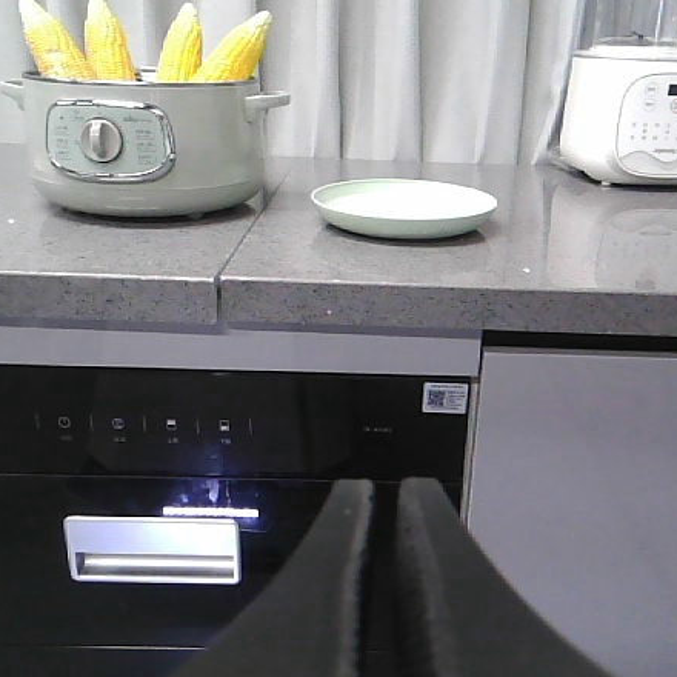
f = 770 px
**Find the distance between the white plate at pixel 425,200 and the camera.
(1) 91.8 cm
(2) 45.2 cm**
1

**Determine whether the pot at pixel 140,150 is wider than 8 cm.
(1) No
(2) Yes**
2

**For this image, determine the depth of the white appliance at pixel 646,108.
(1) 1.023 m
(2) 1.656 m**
1

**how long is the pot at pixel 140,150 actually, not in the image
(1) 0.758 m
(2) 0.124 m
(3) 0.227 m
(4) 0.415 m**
3

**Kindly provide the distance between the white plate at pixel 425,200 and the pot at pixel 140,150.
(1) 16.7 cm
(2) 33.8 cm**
2

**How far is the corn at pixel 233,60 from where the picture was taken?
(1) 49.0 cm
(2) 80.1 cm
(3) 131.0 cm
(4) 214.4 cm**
2

